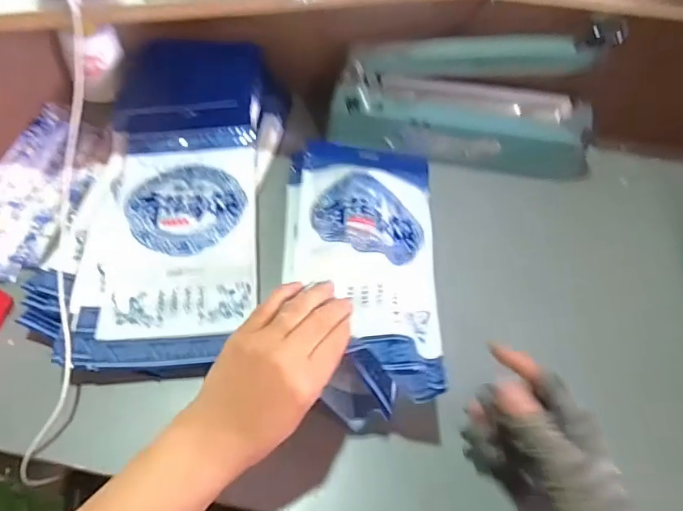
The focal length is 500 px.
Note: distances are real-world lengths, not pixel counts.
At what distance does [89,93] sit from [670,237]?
0.723m

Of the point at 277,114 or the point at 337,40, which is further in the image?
the point at 337,40

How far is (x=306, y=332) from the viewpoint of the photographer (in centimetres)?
36.3

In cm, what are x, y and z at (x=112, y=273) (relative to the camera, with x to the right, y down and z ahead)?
(-23.0, 1.6, 48.8)

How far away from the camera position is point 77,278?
486 mm

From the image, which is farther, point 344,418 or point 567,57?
point 567,57

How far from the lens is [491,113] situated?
1.970ft

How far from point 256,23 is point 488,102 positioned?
1.267 ft

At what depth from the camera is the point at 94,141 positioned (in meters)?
0.602

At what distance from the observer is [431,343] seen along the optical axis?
422 mm

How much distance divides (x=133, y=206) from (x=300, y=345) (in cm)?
27.8

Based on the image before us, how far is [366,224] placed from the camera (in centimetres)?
48.8

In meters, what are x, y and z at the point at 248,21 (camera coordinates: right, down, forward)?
(-0.147, -0.368, 0.745)

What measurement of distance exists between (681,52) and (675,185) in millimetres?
176

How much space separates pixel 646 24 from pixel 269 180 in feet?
1.683

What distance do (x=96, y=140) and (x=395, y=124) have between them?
37.6cm

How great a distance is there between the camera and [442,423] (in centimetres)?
46.3

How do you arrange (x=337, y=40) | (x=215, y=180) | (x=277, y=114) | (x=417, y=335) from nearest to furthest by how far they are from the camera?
(x=417, y=335)
(x=215, y=180)
(x=277, y=114)
(x=337, y=40)

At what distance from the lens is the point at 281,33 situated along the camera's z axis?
75.4cm

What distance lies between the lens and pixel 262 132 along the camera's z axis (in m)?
0.613

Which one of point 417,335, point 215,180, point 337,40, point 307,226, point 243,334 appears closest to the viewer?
point 243,334

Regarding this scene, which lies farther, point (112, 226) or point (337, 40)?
point (337, 40)

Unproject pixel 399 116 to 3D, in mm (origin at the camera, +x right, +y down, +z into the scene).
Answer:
(67, -169, 594)
